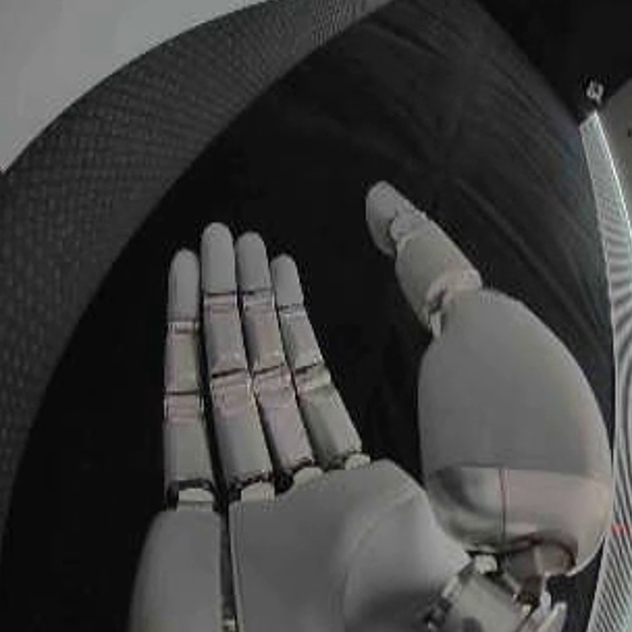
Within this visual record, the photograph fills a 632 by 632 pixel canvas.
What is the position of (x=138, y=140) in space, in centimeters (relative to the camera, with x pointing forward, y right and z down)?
(18.8, -14.8, -10.8)

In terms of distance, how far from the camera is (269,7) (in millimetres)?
219

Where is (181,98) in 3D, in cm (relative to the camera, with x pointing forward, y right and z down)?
(20.7, -12.5, -14.8)

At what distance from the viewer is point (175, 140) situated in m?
0.236

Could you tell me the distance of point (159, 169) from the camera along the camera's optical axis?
0.776ft

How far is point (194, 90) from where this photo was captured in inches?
8.47

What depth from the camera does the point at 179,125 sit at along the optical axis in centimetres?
22.8

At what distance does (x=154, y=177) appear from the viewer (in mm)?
237

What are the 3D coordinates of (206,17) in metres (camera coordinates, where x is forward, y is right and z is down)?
(0.164, -0.095, -0.181)

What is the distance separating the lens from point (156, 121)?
19.7cm

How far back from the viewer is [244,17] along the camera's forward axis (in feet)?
0.662

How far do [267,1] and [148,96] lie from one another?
0.467 feet

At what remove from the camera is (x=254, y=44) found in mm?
248
